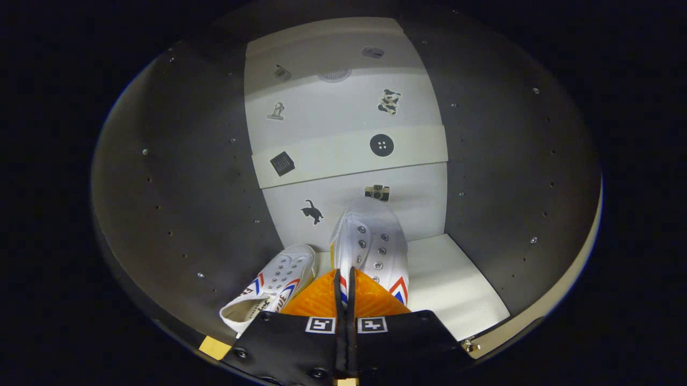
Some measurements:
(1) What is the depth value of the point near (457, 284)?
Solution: ~7 inches.
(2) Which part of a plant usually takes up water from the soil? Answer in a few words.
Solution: Its roots.
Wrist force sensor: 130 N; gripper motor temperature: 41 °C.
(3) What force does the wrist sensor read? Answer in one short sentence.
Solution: The wrist force sensor reads 130 N.
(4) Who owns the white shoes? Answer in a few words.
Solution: The photo can't show that.
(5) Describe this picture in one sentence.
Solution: A wide-angle view shows a gripper with orange fingers by a pair of white shoes, with a pale surface bearing small dark pictures, including a cat and a camera, between dark panels.
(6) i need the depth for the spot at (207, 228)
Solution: ~6 inches.
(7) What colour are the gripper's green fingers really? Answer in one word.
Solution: Orange
